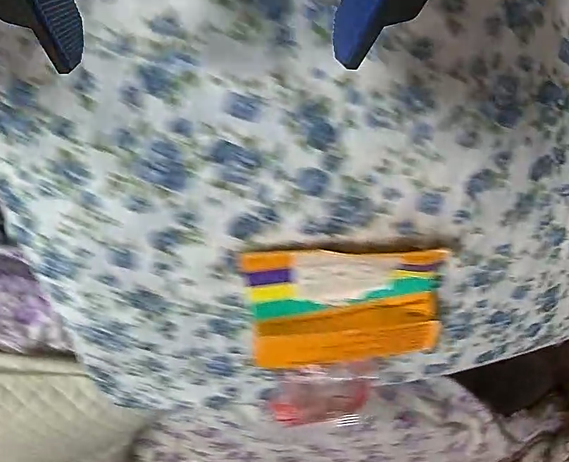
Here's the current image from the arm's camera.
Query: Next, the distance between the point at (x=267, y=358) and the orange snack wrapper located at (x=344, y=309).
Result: roughly 0.051 meters
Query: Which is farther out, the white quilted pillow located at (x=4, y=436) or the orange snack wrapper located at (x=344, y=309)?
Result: the white quilted pillow
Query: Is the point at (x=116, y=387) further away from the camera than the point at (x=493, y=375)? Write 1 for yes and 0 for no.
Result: 0
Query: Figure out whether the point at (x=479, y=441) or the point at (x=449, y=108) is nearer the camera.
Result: the point at (x=449, y=108)
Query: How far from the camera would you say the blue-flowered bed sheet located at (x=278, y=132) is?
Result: roughly 0.190 meters
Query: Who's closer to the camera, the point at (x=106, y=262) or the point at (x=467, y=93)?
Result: the point at (x=467, y=93)
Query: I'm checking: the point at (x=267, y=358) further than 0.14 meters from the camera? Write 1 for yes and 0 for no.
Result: 1
